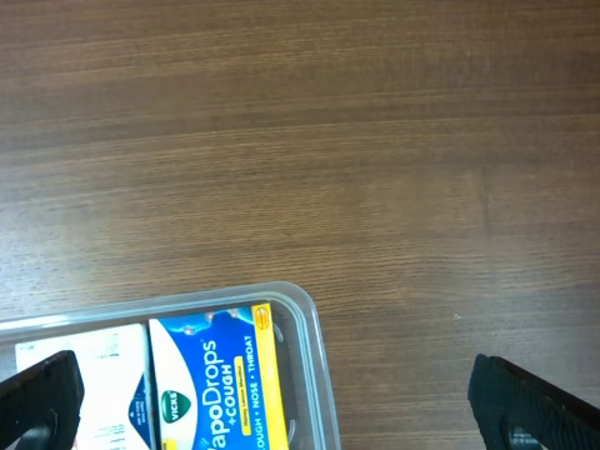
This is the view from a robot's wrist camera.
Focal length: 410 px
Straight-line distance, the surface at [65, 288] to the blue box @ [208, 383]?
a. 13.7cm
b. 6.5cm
a.
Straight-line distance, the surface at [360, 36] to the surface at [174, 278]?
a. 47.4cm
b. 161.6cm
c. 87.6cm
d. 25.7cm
d.
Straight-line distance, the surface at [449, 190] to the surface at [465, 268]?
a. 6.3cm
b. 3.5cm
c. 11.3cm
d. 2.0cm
a.
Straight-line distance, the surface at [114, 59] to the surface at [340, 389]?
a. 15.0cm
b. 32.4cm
b.
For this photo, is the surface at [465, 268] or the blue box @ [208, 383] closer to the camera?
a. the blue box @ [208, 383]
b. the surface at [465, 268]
a.
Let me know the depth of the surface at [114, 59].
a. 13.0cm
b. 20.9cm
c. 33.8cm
c.
